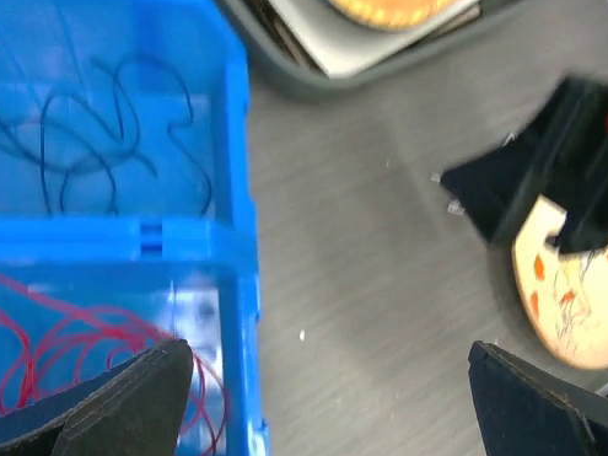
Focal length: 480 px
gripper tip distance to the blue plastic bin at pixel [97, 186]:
11 inches
